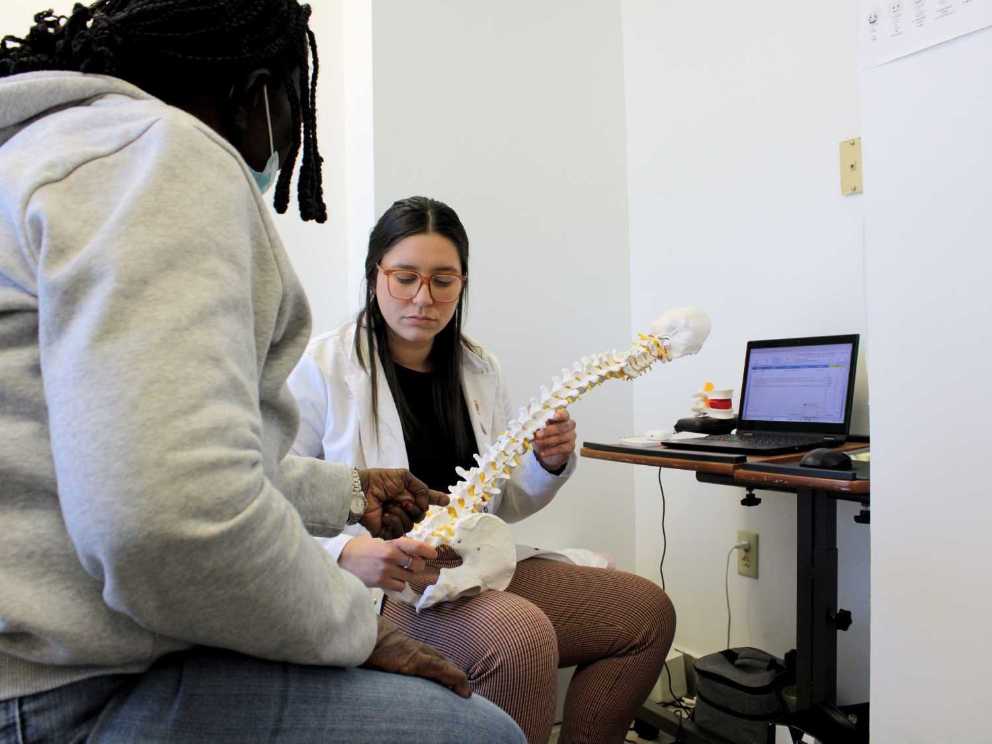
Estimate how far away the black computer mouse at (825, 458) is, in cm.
137.9
